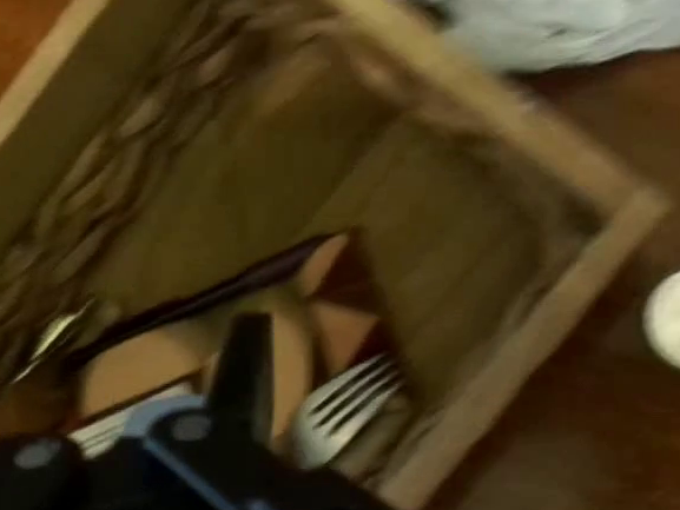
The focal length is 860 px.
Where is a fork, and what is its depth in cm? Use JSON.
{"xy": [344, 403], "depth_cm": 34.9}
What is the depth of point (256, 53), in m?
0.385
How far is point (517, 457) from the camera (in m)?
0.364
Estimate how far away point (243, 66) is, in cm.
38.7
